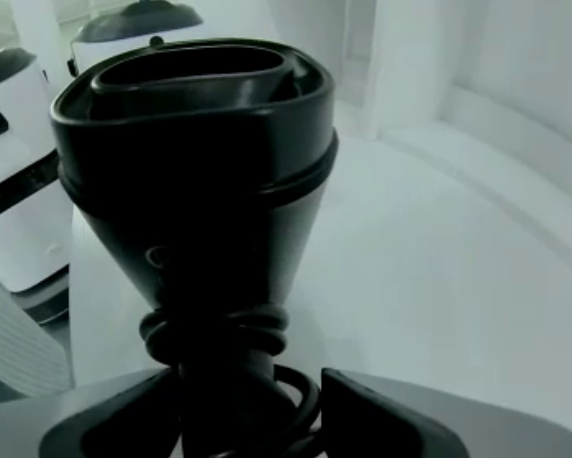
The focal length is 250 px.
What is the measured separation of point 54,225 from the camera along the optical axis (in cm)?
71.4

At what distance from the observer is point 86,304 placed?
0.472ft

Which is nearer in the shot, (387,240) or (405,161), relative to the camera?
(387,240)

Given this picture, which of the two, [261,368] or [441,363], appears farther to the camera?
[441,363]

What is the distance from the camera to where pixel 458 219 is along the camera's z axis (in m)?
0.233

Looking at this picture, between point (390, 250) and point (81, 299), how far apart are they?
253 millimetres

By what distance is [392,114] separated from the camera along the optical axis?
0.326m

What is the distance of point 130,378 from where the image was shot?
0.075 metres

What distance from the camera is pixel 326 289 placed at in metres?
0.175

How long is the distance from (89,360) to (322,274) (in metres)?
0.176

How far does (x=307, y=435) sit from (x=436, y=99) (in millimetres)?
473

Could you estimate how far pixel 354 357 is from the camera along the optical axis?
0.142 m

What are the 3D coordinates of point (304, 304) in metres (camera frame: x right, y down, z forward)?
(0.013, 0.052, 0.167)

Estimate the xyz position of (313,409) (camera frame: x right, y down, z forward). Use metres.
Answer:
(0.014, 0.075, 0.090)

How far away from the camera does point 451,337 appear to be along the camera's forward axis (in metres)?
0.149

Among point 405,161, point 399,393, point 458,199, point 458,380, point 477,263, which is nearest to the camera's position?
point 399,393

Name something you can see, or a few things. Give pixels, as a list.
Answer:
- black plastic hair dryer (200,151)

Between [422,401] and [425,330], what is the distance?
0.328ft
